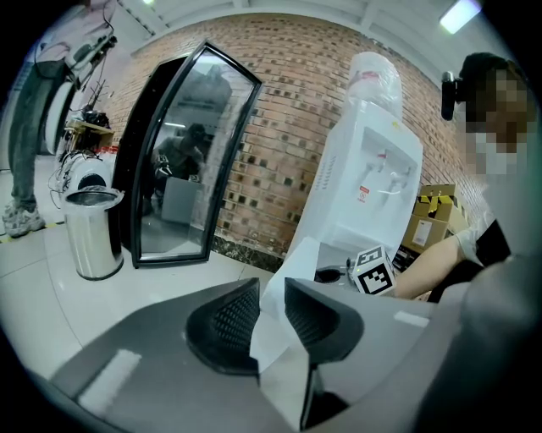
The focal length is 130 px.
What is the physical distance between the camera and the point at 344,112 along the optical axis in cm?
36.1

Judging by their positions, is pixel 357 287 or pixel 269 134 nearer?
pixel 357 287

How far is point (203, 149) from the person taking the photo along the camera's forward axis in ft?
1.661

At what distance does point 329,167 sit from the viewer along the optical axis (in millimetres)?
404

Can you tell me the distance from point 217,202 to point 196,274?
0.369 m

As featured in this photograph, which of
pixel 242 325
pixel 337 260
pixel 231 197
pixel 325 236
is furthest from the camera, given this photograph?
pixel 231 197

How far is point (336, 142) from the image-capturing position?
38.6 cm

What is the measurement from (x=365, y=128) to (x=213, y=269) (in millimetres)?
858

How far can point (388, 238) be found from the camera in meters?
0.327

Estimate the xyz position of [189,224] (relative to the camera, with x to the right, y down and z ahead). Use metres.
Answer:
(-0.430, 0.048, 0.613)

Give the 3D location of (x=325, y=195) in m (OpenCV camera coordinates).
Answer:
(0.168, -0.060, 0.368)

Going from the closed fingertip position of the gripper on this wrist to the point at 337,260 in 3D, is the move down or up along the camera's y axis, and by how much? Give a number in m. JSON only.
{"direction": "down", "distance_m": 0.091}

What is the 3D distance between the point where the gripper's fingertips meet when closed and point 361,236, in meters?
0.306

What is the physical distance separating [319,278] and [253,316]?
0.252 metres

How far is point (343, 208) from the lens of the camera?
0.301 metres

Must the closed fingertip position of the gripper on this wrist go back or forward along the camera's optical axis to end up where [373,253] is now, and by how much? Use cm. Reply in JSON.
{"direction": "forward", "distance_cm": 9.3}

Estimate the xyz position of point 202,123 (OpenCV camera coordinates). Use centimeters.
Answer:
(-29.0, -39.6, 44.4)

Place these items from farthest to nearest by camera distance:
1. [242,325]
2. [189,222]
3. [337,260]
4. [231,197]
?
[231,197] > [189,222] > [337,260] > [242,325]

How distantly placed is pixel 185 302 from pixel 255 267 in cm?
77.1

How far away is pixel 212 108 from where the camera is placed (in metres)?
0.435

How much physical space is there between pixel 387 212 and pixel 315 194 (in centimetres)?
26.2

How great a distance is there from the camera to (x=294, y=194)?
0.712m

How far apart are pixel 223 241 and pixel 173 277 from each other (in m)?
0.360

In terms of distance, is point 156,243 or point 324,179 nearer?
point 324,179

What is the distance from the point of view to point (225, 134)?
0.532m

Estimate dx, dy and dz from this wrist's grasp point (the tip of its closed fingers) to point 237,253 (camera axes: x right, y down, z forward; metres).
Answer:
(-0.213, 0.186, 0.663)

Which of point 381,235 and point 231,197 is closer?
point 381,235
